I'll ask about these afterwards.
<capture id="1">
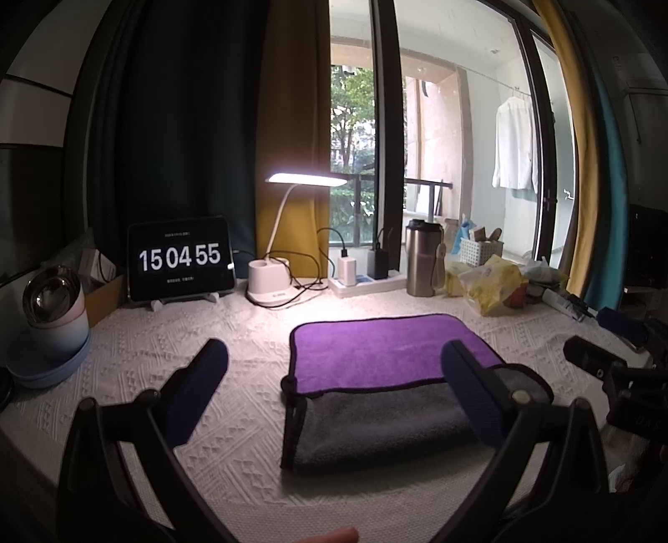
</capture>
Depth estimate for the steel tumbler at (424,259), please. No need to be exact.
approximately 53 cm

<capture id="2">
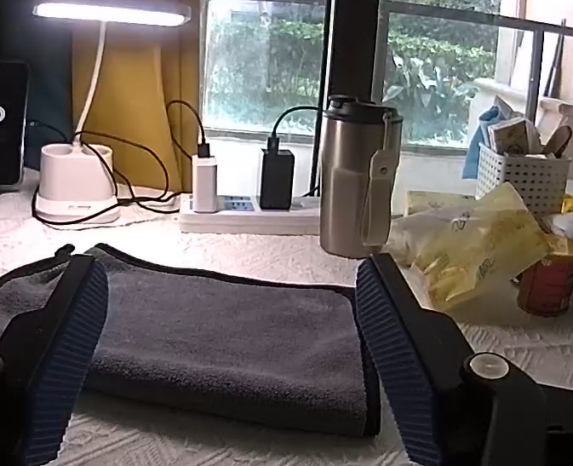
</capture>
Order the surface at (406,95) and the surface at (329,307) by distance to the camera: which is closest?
the surface at (329,307)

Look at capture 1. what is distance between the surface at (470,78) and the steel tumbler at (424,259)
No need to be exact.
approximately 264 cm

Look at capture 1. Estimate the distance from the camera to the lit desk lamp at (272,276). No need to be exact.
approximately 54 cm

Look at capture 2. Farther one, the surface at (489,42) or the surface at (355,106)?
the surface at (489,42)

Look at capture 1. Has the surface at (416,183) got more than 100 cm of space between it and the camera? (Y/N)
Y

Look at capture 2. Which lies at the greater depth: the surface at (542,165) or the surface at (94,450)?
the surface at (542,165)

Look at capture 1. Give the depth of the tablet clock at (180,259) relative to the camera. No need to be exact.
approximately 49 cm

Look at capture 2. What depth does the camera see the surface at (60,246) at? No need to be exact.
approximately 53 cm

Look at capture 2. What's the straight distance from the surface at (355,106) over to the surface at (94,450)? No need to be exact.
approximately 41 cm

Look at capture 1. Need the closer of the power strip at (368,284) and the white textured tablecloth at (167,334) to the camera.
the white textured tablecloth

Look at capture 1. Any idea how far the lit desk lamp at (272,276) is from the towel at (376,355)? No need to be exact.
approximately 30 cm

